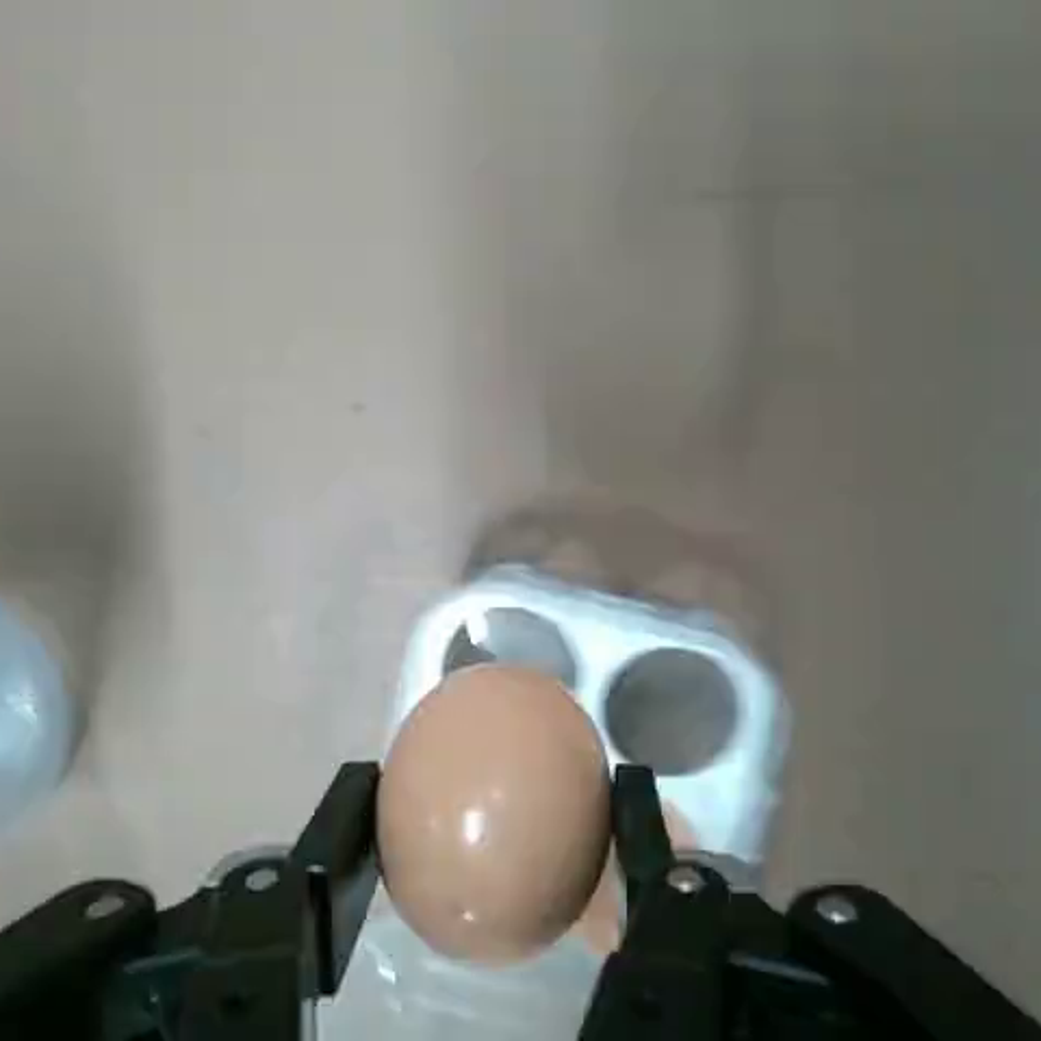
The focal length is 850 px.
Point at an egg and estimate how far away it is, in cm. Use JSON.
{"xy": [493, 810], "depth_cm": 13.1}
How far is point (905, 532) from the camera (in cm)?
24.1
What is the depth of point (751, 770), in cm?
23.0
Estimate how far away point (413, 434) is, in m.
0.249
